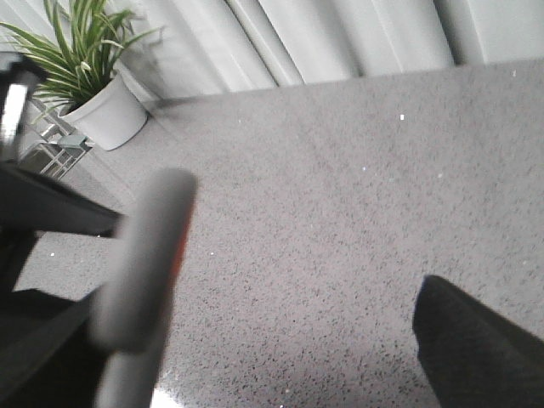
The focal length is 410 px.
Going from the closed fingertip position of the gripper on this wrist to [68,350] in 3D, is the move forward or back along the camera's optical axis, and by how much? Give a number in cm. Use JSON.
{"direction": "back", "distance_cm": 3.5}

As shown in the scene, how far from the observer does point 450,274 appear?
0.35m

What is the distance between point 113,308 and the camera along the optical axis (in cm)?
7.1

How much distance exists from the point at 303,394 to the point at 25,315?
0.25m

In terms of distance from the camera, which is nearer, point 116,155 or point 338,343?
point 338,343

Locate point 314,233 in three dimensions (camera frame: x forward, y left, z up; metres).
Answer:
(0.473, -0.044, -0.044)

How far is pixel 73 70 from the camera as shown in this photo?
978mm

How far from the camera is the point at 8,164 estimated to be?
0.16 meters

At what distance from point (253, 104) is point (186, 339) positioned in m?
0.49

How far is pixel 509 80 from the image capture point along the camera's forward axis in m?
0.48

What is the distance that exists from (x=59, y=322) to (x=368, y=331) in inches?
12.12

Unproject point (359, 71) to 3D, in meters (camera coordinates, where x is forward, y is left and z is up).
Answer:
(0.699, -0.140, 0.206)

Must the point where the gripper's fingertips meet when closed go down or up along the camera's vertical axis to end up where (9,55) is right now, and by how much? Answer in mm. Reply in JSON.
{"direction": "up", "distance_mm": 91}

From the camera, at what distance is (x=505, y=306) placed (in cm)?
31.4

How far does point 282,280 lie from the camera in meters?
0.45

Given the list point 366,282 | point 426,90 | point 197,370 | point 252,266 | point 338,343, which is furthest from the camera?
point 426,90

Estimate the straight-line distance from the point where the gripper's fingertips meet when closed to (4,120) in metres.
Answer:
0.13

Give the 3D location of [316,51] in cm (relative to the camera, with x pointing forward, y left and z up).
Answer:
(68.2, -6.8, 23.4)

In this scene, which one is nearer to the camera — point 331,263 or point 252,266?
point 331,263

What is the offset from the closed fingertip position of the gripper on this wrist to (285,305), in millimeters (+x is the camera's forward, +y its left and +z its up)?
(304, -9, -80)

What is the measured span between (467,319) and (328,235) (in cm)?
37.2

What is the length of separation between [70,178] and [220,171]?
23.19 inches

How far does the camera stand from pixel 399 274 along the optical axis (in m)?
0.38

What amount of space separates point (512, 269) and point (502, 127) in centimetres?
17.7

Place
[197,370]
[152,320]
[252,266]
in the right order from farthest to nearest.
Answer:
[252,266] → [197,370] → [152,320]

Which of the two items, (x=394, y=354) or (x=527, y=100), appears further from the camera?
(x=527, y=100)

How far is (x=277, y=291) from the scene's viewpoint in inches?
17.34
